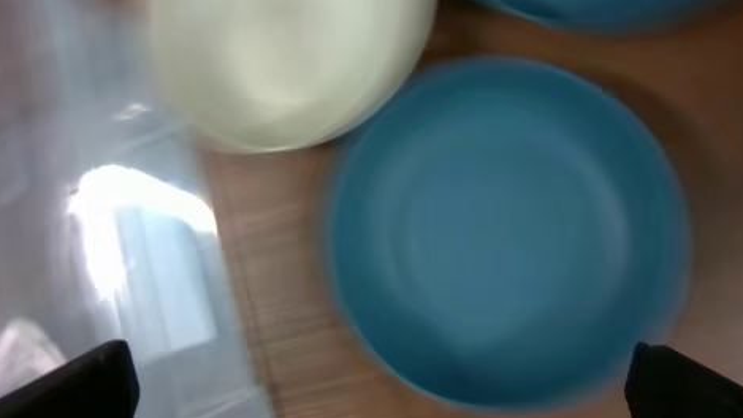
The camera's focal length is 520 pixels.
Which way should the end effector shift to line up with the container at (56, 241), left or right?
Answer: left
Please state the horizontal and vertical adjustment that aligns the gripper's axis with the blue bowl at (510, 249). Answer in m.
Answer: right 0.073 meters / down 0.107 meters
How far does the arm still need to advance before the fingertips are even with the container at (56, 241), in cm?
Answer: 28.6 centimeters
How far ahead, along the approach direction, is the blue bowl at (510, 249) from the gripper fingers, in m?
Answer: 0.211 meters
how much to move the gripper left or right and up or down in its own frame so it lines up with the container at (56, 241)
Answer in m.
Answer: left 0.280 meters / down 0.150 meters
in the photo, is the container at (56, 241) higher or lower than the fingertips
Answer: higher
